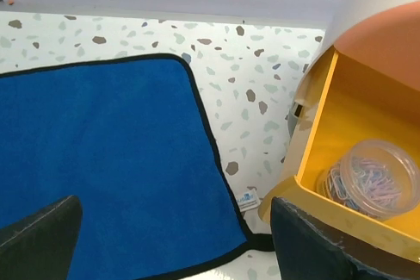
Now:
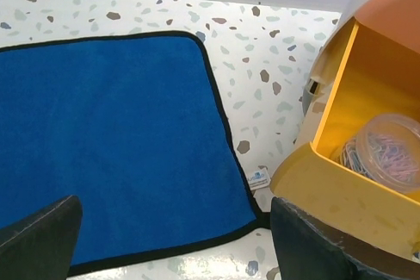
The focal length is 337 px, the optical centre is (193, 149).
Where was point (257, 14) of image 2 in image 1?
[242, 33]
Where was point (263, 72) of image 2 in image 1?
[249, 92]
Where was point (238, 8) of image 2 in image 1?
[223, 28]
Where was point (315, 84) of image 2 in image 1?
[300, 107]
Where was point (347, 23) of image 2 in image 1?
[327, 51]
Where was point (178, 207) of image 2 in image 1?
[169, 232]
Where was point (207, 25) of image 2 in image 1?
[193, 46]
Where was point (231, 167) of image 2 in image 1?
[221, 189]
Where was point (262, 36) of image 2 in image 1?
[247, 56]
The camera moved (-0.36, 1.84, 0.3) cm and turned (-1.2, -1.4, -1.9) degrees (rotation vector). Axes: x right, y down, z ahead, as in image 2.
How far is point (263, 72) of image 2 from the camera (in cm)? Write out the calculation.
Same point in image 1: (249, 92)
Lens distortion: small
Without the rotation = (249, 92) rotated by (1.2, 1.4, 1.9) degrees = (260, 86)
Disparity in y = 86 - 72 = 14 px
Pixels from centre = 86 - 149 = -63 px
Depth = (focal length × move down - pixels from centre × move ahead) / disparity = (337 × 1.84 - (-63) × 0.3) / 14 = (620.08 - (-18.9)) / 14 = 638.98 / 14 = 45.6 cm
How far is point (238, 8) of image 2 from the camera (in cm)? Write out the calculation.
Same point in image 1: (223, 28)
Lens distortion: small
Without the rotation = (223, 28) rotated by (1.2, 1.4, 1.9) degrees = (236, 21)
Disparity in y = 21 - 8 = 13 px
Pixels from centre = 21 - 149 = -128 px
Depth = (focal length × move down - pixels from centre × move ahead) / disparity = (337 × 1.84 - (-128) × 0.3) / 13 = (620.08 - (-38.4)) / 13 = 658.48 / 13 = 50.7 cm
